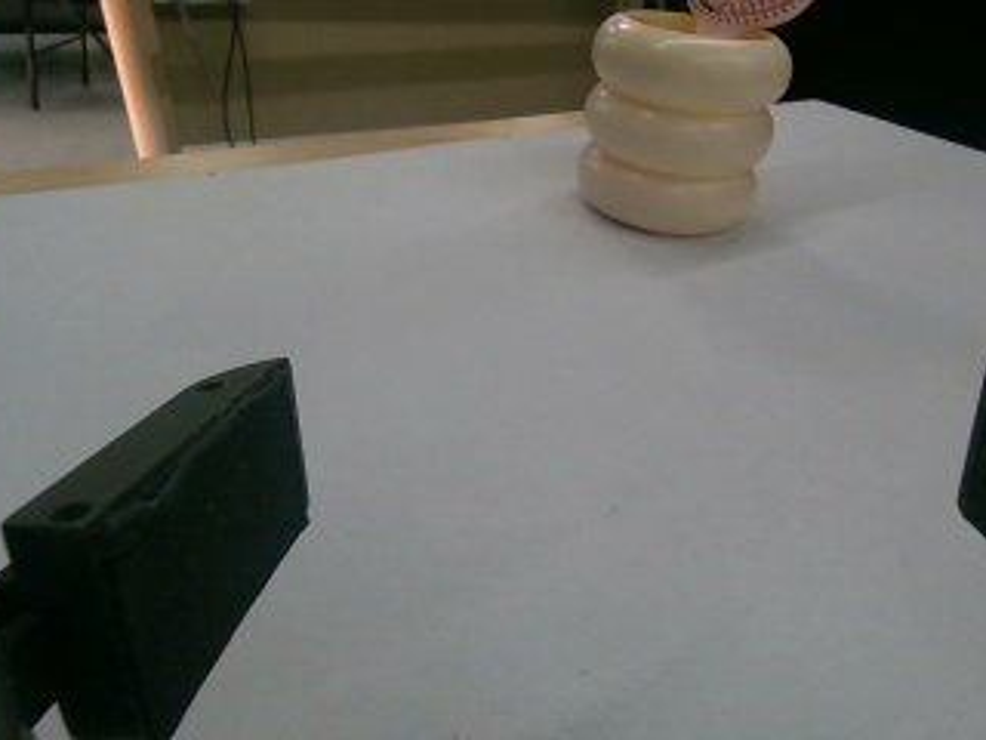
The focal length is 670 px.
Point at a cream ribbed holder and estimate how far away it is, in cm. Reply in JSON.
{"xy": [688, 87], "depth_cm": 31.9}
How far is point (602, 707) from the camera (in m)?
0.150
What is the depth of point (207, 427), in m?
0.072
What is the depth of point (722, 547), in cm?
19.2
